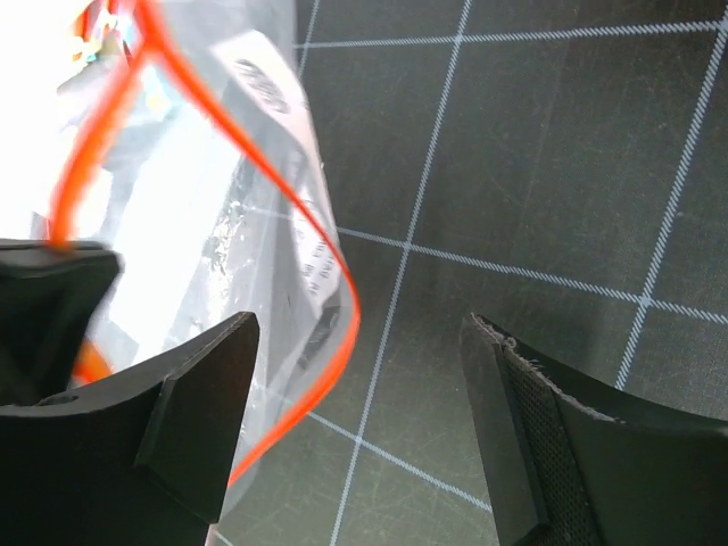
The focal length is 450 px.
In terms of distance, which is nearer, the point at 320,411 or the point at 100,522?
the point at 100,522

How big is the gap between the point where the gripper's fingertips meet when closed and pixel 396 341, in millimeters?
86

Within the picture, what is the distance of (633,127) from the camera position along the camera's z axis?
180mm

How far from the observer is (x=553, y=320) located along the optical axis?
0.192 metres

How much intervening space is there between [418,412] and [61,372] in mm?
156

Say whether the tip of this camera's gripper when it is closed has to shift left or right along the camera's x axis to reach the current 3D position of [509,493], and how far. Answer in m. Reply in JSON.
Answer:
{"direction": "right", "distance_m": 0.036}

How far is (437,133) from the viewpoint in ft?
0.744

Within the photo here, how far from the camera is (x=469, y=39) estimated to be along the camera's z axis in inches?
8.69

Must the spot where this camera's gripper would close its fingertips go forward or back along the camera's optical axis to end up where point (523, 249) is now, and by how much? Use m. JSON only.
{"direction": "forward", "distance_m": 0.051}

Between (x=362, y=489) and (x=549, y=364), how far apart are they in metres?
0.174

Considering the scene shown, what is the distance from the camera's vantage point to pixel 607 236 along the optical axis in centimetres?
18.3

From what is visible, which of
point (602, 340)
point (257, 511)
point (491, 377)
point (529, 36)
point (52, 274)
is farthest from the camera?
point (257, 511)

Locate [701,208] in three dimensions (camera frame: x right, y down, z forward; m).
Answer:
(0.127, -0.024, 0.166)

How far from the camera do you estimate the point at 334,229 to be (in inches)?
10.14

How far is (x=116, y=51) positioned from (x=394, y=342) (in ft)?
1.217

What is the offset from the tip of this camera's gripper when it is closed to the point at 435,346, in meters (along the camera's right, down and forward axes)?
(0.037, 0.019, 0.071)

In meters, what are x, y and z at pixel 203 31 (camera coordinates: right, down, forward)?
(-0.122, -0.181, 0.330)

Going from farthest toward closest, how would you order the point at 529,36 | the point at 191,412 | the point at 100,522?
the point at 529,36
the point at 191,412
the point at 100,522

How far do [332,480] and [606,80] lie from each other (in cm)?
23.9

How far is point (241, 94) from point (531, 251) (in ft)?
0.731

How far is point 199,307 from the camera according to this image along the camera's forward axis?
31.7cm

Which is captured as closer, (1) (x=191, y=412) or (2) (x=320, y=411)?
(1) (x=191, y=412)

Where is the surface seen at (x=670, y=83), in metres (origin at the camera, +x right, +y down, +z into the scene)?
(0.120, -0.075, 0.174)

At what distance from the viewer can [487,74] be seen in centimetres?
21.4

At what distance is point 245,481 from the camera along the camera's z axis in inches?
11.18

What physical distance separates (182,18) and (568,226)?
32.7 centimetres
